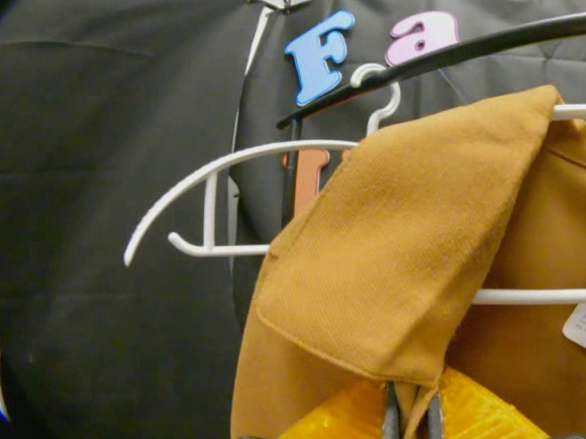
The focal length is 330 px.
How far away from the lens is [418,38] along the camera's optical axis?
2.204 feet

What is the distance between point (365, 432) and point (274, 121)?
923mm

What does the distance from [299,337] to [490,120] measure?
106 millimetres

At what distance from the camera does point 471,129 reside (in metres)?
0.096

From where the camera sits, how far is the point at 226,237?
926mm

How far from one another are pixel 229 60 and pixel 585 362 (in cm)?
107.7

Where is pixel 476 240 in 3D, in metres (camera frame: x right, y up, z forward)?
(0.055, -0.007, 0.087)

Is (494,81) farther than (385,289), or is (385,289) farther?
(494,81)

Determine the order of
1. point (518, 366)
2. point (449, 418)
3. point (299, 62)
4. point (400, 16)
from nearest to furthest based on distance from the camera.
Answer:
1. point (449, 418)
2. point (518, 366)
3. point (400, 16)
4. point (299, 62)

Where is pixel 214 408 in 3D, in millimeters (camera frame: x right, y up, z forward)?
(-315, -630, 839)

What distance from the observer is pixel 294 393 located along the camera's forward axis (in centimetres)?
13.0

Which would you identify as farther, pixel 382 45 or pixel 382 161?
pixel 382 45

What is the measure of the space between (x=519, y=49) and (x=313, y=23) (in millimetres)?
632

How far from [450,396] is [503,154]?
0.100m

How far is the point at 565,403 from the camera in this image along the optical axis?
97 mm

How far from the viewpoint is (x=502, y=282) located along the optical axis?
11.1cm

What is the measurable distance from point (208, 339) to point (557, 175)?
946 mm

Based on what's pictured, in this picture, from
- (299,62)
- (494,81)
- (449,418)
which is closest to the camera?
(449,418)

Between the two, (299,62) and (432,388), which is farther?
(299,62)

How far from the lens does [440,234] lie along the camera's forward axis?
0.299 ft

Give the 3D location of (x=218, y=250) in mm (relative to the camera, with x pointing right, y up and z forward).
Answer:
(-51, -22, 213)

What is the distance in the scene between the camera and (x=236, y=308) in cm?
93.2

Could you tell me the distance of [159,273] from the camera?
804 mm
